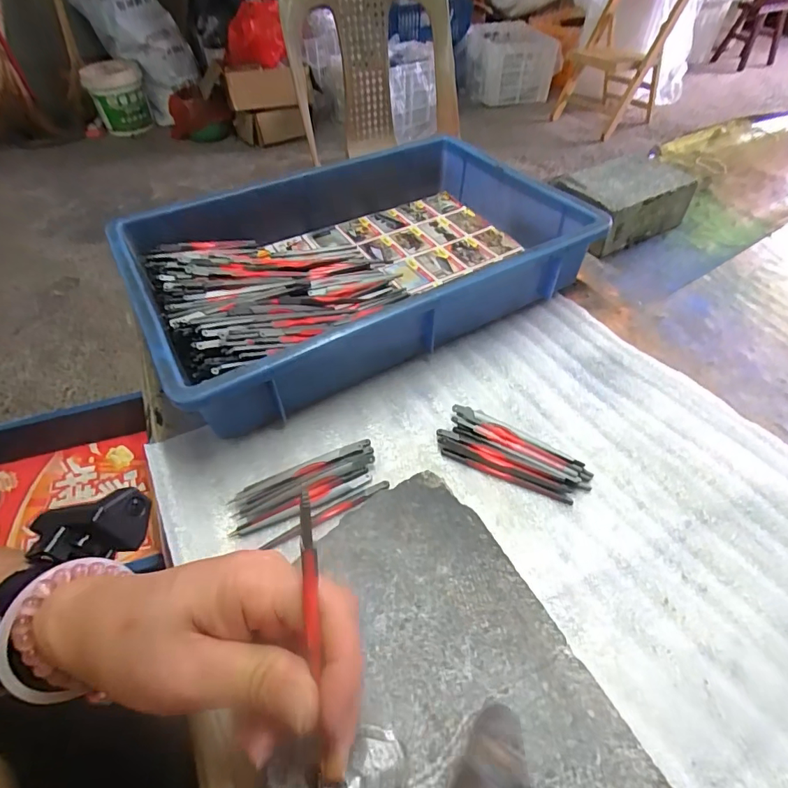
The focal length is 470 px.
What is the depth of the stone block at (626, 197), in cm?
58.9
